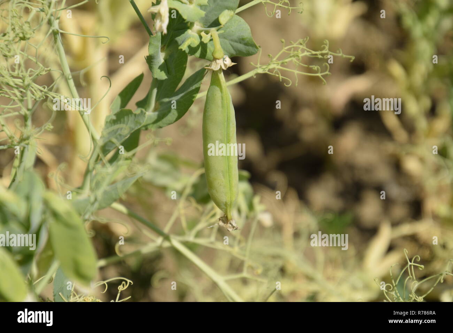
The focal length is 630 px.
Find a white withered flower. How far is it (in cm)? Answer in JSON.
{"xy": [220, 64], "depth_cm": 25.6}
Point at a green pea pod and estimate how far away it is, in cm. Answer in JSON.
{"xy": [224, 135], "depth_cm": 26.3}
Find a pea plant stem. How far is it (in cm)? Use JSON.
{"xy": [184, 253], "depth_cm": 31.8}
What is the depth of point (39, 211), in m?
0.250
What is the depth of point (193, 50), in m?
0.261
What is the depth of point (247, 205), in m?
0.409
